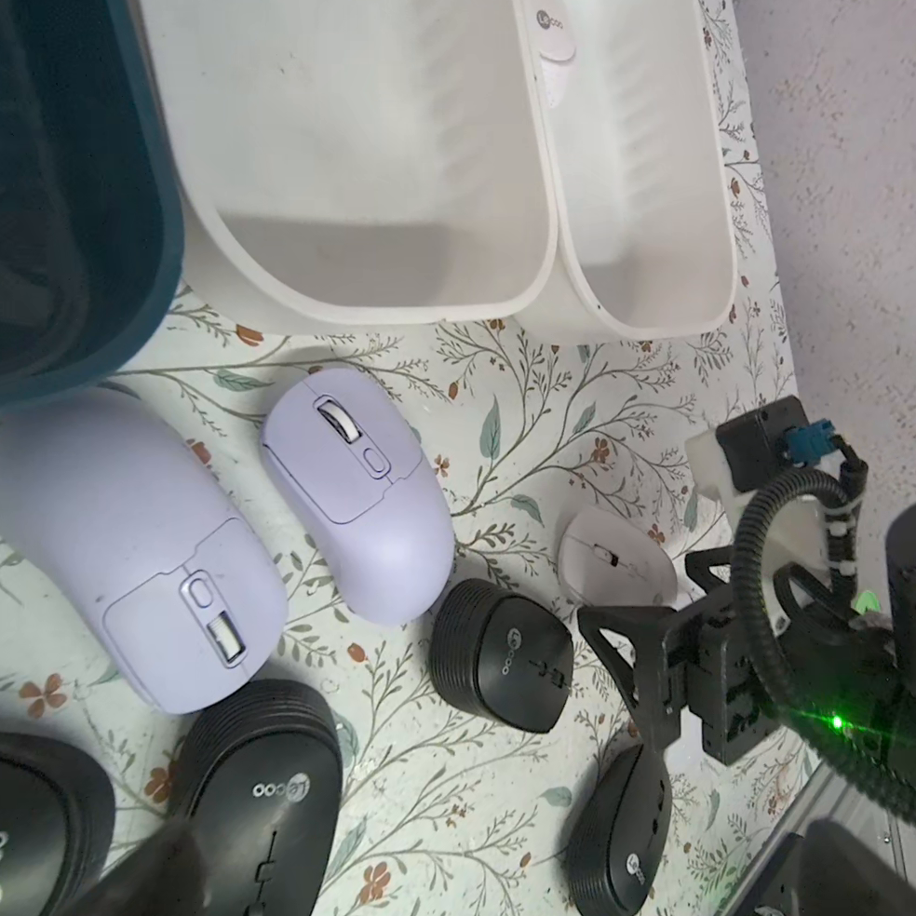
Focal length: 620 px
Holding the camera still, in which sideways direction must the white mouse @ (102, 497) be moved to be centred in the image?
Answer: right
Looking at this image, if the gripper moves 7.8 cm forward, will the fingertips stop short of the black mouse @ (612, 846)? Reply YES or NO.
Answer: YES
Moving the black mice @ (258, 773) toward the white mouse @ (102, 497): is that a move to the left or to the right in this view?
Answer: left
